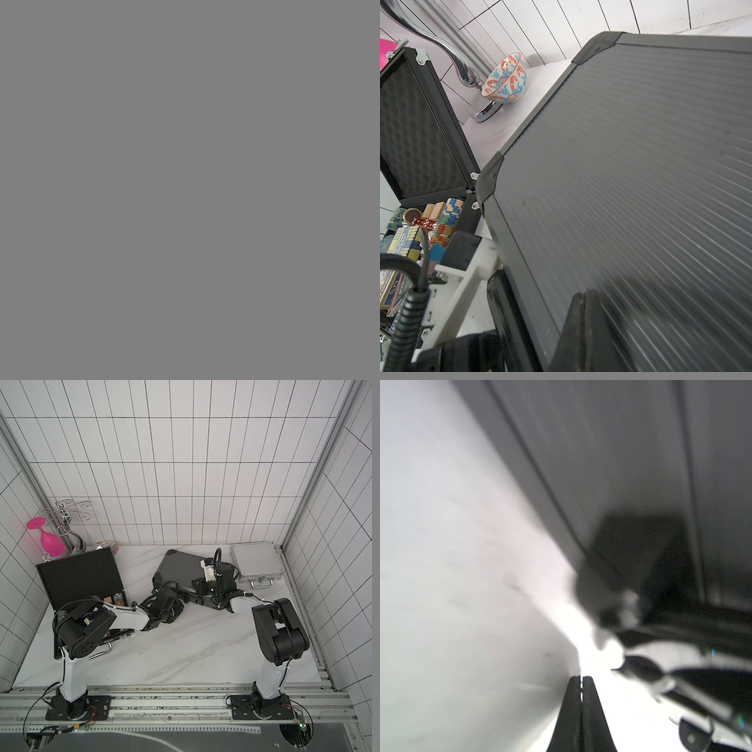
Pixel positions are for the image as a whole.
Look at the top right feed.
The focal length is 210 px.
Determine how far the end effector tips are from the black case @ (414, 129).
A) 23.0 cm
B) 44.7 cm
B) 44.7 cm
